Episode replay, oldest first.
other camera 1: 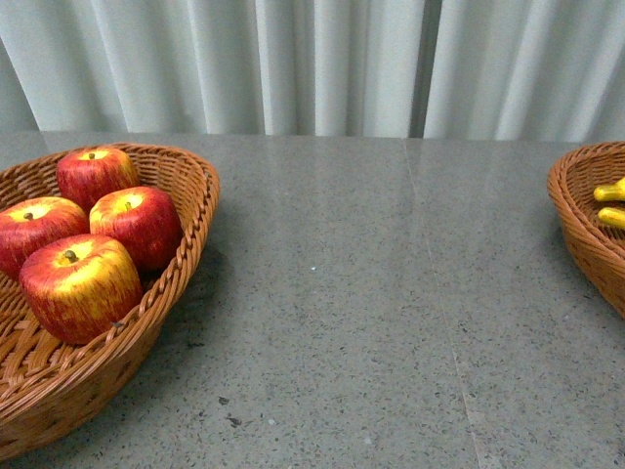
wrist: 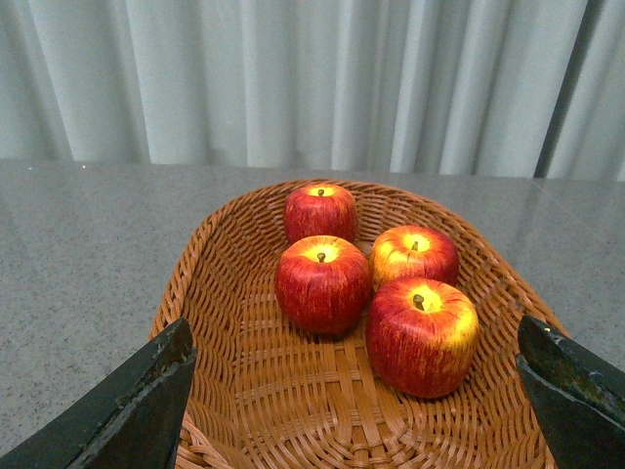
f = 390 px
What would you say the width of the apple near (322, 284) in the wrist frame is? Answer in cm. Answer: around 7 centimetres
